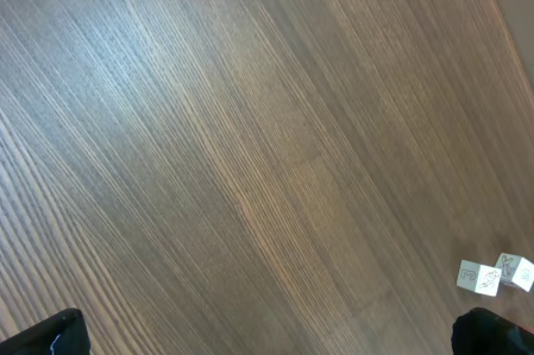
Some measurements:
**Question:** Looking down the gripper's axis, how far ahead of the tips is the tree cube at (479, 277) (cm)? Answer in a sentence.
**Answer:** Measured along the approach axis, the fingertips are short of the tree cube at (479, 277) by 25.8 cm.

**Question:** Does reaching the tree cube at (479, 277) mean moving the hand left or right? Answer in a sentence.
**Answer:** From the hand's current position, the tree cube at (479, 277) is to the right.

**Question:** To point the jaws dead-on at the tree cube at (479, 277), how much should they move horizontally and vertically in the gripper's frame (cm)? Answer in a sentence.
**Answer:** The alignment correction needed for the tree cube at (479, 277) in the gripper's own frame is 21.4 cm to the right and 18.8 cm down.

